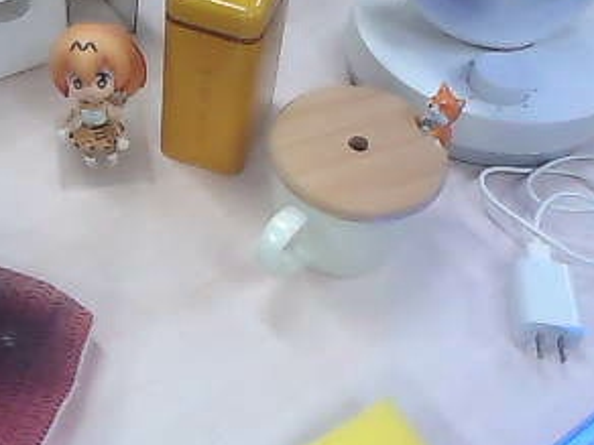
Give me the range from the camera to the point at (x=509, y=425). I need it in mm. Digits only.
525
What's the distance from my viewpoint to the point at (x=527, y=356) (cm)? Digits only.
55.7
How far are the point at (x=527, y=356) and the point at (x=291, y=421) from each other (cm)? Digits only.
15.0
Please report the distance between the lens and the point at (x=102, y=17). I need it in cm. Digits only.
67.2
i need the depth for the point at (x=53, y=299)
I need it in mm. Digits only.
492
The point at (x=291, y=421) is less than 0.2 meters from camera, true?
no
